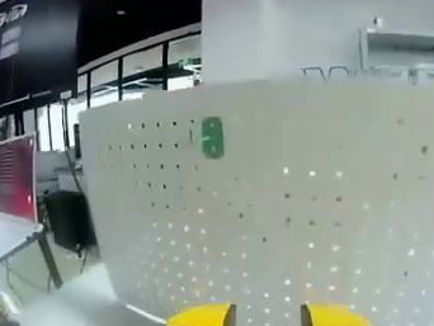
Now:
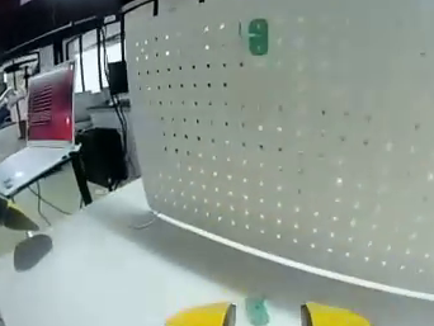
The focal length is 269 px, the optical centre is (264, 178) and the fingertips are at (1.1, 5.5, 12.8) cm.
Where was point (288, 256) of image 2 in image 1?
out of view
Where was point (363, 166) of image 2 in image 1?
[336, 247]
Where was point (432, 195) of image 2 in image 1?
[413, 269]
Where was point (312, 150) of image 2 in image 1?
[279, 236]
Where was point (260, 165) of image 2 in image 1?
[224, 254]
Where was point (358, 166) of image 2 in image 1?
[330, 248]
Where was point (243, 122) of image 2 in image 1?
[203, 216]
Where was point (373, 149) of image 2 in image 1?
[346, 229]
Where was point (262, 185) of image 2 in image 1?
[227, 272]
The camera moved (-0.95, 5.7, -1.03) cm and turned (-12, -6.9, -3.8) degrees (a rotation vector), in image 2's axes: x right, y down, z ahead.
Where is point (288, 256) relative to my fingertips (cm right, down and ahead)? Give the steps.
Same point in image 1: out of view, so can't triangulate
Depth by eye ~ 38.6 cm
Right of the camera ~ 3.6 cm
Down from the camera ~ 11.7 cm
Offset = (right, down, depth) - fingertips = (3.6, 11.7, 38.6) - (1.1, 5.5, 12.8) = (2.5, 6.2, 25.8) cm
Between the fingers? no
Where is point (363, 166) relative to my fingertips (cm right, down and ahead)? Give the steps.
Same point in image 1: (336, 247)
Lens distortion: too large to triangulate
Depth by eye ~ 28.4 cm
Right of the camera ~ 10.9 cm
Down from the camera ~ -1.3 cm
Offset = (right, down, depth) - fingertips = (10.9, -1.3, 28.4) - (1.1, 5.5, 12.8) = (9.8, -6.8, 15.6) cm
Between the fingers? no
